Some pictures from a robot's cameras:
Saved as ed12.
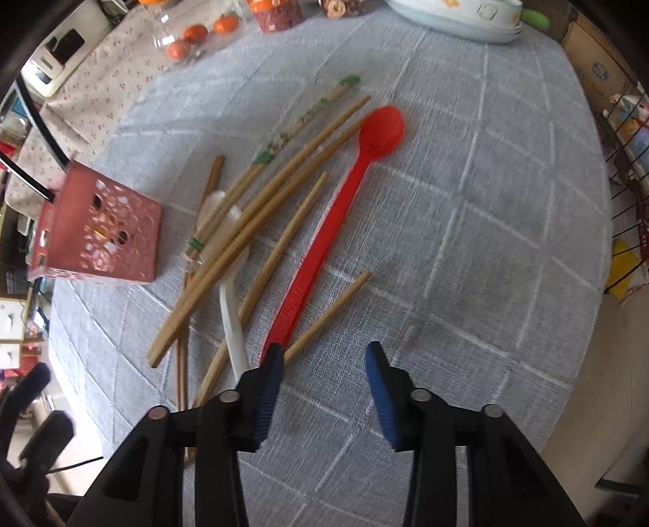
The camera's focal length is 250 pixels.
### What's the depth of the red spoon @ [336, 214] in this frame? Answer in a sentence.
That's 13.9 centimetres.

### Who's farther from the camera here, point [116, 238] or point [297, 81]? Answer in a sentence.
Point [297, 81] lies farther out.

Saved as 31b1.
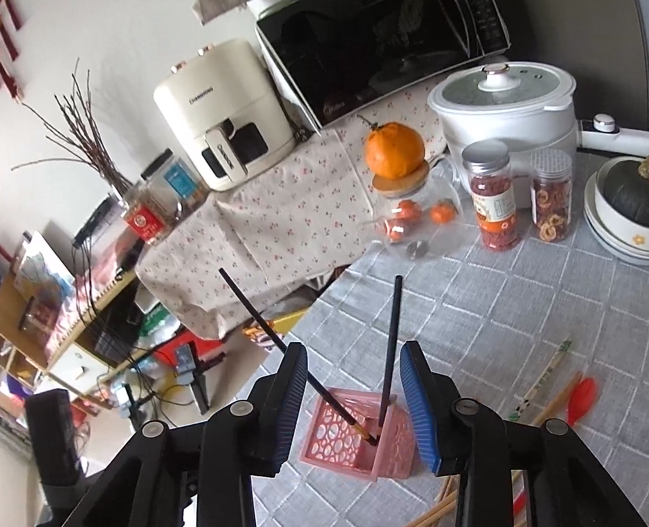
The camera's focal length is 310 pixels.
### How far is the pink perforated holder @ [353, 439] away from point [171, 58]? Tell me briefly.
Best guess: 94.8 centimetres.

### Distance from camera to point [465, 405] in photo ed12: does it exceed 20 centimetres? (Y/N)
N

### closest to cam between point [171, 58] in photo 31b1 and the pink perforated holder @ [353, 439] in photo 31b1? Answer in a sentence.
The pink perforated holder @ [353, 439] in photo 31b1 is nearer the lens.

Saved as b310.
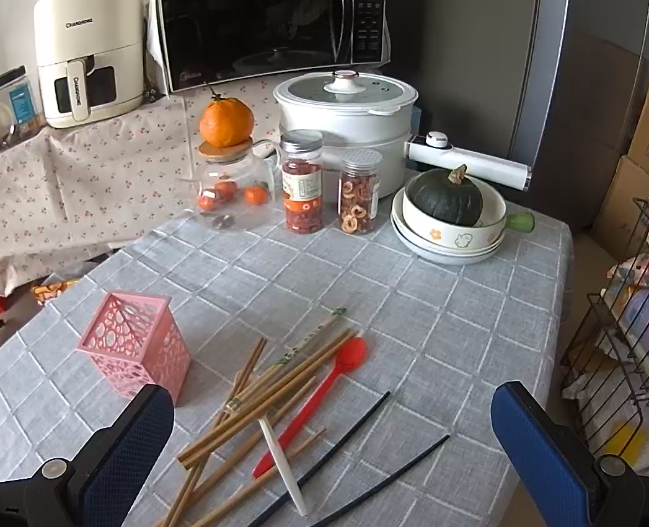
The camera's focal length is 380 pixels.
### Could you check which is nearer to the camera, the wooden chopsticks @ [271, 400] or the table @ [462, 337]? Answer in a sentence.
The wooden chopsticks are closer.

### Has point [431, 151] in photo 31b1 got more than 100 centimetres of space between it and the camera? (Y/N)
N

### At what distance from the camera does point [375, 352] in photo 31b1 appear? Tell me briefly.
Approximately 38.4 centimetres.

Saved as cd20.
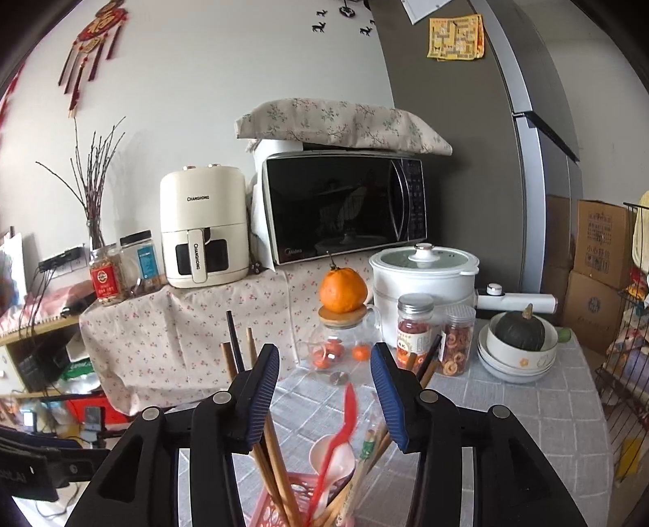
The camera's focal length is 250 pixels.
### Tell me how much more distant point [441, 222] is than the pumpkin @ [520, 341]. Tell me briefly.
by 54.6 centimetres

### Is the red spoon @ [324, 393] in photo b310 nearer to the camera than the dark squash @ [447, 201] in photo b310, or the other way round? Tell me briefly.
The red spoon, by the look of it.

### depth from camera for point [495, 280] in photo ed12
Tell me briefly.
Roughly 12.2 centimetres.

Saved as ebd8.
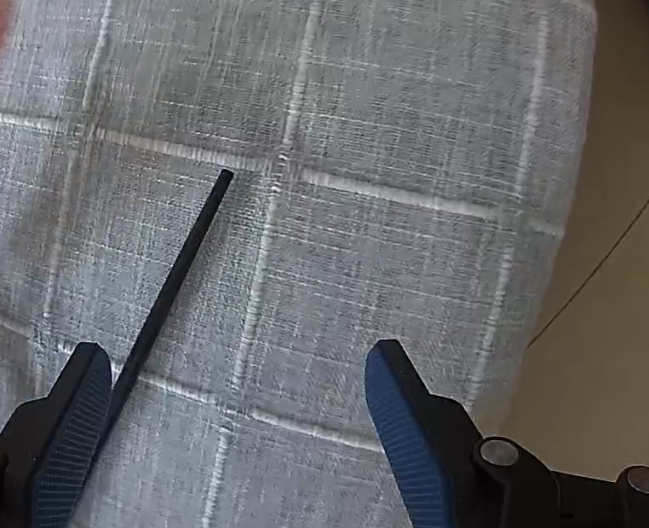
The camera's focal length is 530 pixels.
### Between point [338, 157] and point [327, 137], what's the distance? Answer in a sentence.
My estimate is 0.7 centimetres.

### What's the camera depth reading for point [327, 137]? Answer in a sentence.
It's 15.0 centimetres away.

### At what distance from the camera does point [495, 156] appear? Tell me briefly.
Roughly 14.5 centimetres.

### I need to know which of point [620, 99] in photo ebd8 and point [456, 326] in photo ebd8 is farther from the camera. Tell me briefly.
point [620, 99] in photo ebd8

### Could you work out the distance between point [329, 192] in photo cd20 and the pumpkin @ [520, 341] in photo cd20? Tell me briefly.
~50.4 centimetres

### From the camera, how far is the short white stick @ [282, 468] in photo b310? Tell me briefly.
Looks like 30.7 centimetres.

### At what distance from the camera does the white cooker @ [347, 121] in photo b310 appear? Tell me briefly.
51.7 centimetres, roughly.

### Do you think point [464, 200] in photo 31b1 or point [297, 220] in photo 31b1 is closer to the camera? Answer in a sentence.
Point [464, 200] in photo 31b1 is closer.

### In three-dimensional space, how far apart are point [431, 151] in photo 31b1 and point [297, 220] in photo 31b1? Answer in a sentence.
It comes to 32.9 centimetres.

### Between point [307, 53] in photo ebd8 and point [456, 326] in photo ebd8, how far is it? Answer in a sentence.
I'd say 9.2 centimetres.

